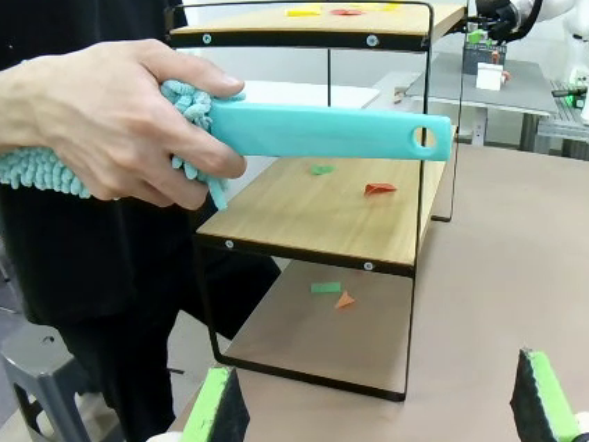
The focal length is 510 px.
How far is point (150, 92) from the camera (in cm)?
26.9
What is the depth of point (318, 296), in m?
0.63
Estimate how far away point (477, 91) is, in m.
2.03
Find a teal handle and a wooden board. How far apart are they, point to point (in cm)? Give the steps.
Teal handle: at (253, 129), depth ≈ 29.5 cm
Wooden board: at (291, 210), depth ≈ 48.2 cm
Gap across the image ≈ 4.4 cm
Depth gap = 48.2 - 29.5 = 18.7 cm
Distance = sqrt(gap across the image^2 + depth gap^2) = sqrt(4.4^2 + 18.7^2) = 19.2 cm
